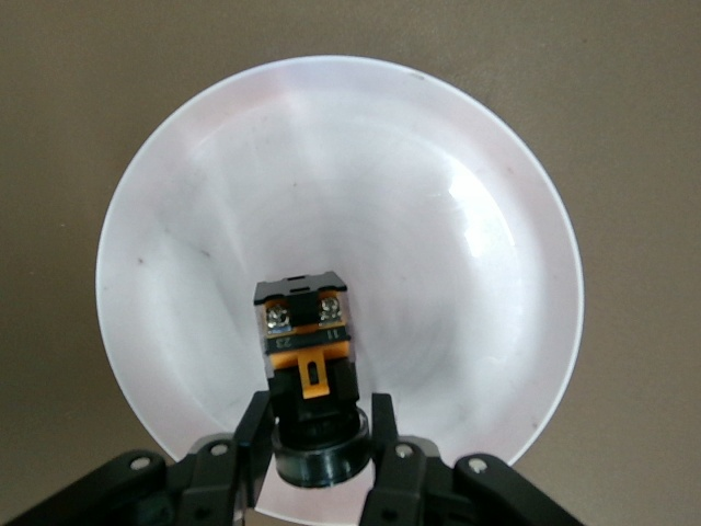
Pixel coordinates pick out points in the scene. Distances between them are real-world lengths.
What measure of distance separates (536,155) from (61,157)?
7.55 inches

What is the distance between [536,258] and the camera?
0.160 metres

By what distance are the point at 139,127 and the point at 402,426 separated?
166 millimetres

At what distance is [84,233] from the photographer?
18.1 centimetres

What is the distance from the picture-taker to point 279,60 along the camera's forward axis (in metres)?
0.161

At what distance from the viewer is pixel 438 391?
178mm

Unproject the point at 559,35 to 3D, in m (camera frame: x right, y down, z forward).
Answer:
(0.074, -0.083, 0.152)

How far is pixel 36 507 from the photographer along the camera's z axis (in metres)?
0.095

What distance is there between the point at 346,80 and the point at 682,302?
0.157 m

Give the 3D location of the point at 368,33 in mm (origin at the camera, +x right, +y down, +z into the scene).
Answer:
(6, -86, 157)

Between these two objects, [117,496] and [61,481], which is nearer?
[117,496]

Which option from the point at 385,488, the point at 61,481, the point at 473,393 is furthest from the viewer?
the point at 61,481

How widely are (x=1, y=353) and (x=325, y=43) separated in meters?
0.201

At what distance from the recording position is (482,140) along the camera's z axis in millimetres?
152

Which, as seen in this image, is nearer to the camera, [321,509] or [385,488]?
[385,488]

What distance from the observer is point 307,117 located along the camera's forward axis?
159mm

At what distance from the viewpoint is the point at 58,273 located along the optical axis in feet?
0.609
